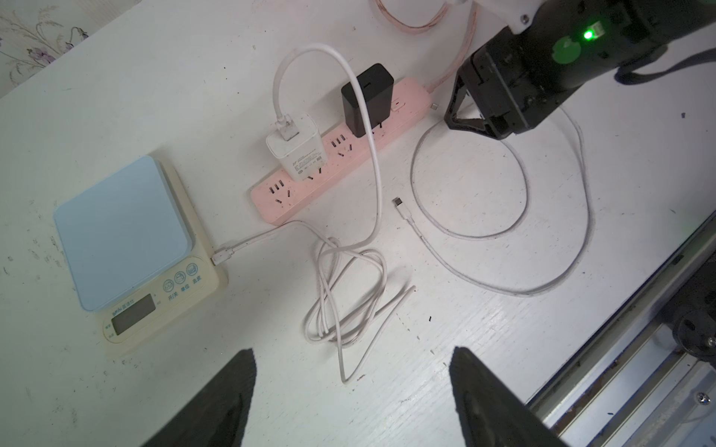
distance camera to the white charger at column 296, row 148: 0.222 m
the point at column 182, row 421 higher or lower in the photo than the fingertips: lower
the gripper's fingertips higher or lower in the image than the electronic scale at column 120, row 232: lower
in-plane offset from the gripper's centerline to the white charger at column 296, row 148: left: 0.051 m and up: 0.041 m
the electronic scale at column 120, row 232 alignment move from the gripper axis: left: 0.253 m and down: 0.046 m
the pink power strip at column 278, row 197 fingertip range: 0.211 m
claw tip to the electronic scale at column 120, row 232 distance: 0.311 m
